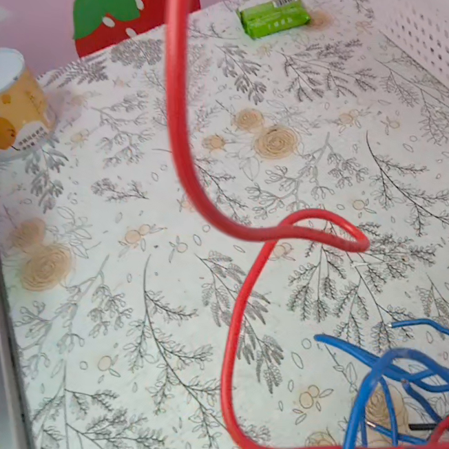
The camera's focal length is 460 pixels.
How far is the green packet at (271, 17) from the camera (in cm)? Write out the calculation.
Real size ≈ 7.1 cm
Endpoints: (241, 26), (305, 8)
Apparent size = √((305 − 241)² + (26 − 8)²) = 66 px
Distance = focal length × real size ÷ apparent size = 460 × 7.1 ÷ 66 = 49.5 cm
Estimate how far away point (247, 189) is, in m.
0.369
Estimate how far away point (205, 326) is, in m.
0.301
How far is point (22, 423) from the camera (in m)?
0.284
